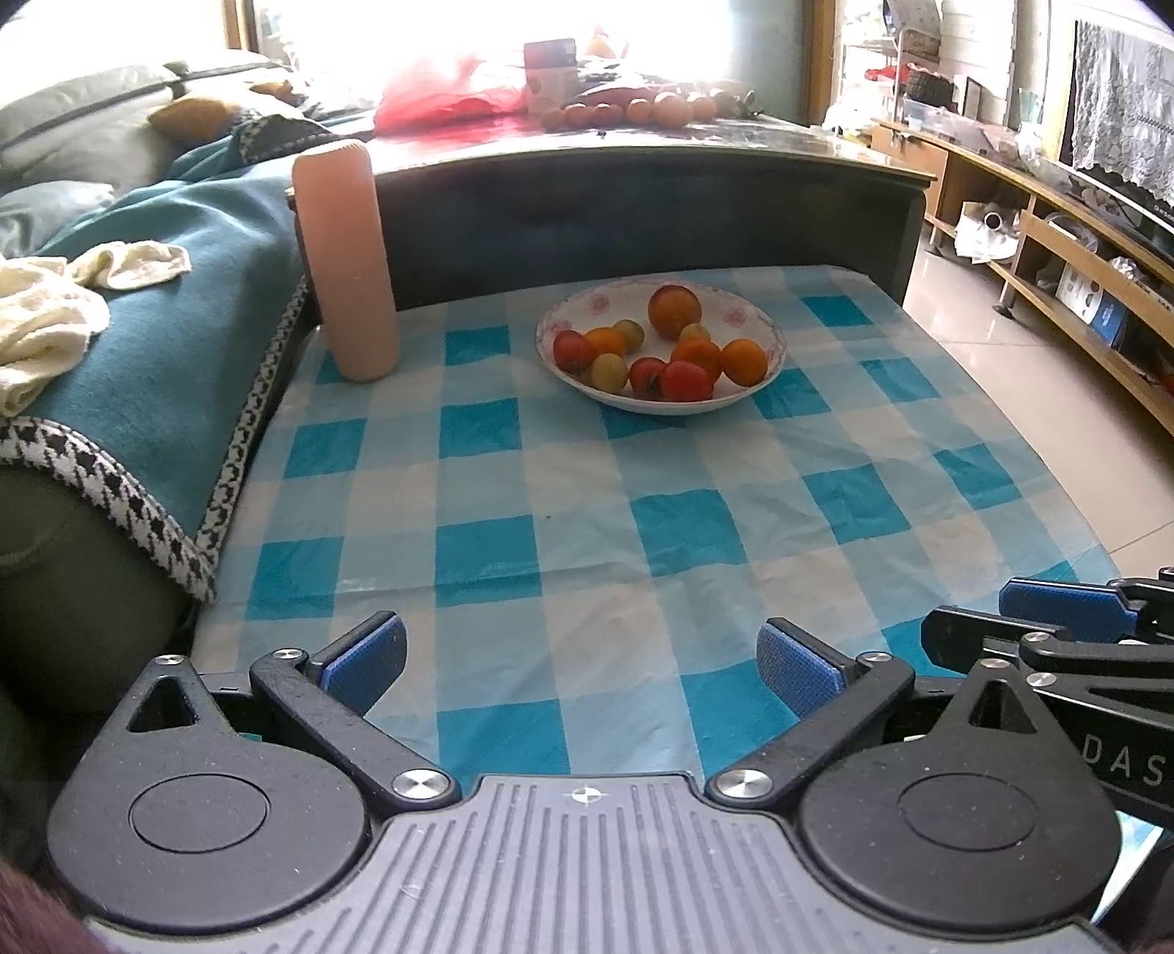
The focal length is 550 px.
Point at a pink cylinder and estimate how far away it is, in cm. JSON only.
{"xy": [336, 200], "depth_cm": 30.1}
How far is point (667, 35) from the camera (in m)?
2.125
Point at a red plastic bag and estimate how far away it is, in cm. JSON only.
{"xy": [462, 87], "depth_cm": 66.0}
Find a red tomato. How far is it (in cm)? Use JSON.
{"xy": [682, 382], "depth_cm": 33.6}
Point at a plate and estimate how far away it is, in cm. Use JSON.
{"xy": [727, 316], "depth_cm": 42.1}
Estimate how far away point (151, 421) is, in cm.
22.2
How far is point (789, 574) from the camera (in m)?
0.274
